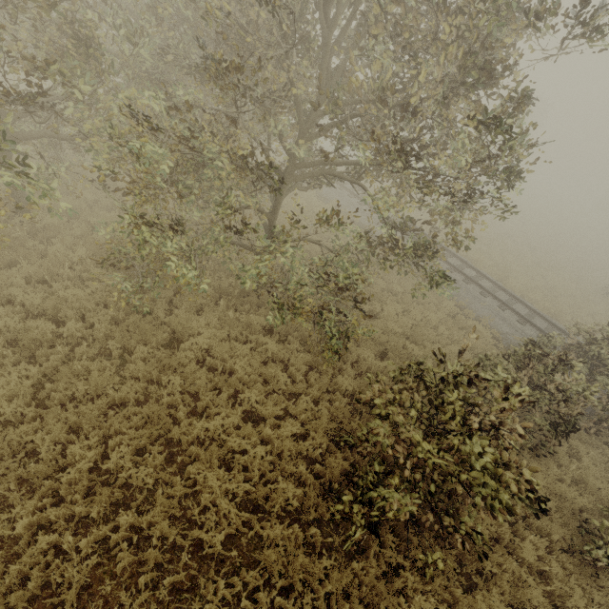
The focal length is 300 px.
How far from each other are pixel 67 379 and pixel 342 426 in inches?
238

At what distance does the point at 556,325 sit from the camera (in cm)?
1442

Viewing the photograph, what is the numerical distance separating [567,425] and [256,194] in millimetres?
9276

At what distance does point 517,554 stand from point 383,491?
462 cm

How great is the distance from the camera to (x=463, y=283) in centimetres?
1517

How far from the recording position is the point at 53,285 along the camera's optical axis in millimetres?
8000

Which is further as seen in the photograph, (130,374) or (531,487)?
(130,374)

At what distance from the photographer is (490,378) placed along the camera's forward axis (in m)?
5.48

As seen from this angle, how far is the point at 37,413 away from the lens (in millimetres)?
5910

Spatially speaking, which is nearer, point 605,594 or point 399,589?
point 399,589

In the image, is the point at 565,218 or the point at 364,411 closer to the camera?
the point at 364,411

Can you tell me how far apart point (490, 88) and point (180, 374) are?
26.9 feet

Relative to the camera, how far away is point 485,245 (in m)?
22.1

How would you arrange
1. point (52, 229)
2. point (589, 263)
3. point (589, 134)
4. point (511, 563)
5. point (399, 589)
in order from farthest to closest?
point (589, 134), point (589, 263), point (52, 229), point (511, 563), point (399, 589)

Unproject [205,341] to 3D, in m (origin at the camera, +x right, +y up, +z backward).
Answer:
(-2.59, -0.95, -7.92)

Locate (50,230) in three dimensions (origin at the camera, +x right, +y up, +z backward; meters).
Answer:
(-7.87, 2.29, -9.45)

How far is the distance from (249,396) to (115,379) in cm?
284

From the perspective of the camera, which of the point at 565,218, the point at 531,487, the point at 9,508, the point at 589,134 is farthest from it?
the point at 589,134

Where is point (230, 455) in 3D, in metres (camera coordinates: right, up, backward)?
(-1.57, -3.22, -6.50)

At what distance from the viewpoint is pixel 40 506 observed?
4859 mm

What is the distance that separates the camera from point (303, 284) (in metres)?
6.00

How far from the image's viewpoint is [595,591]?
6.34 m
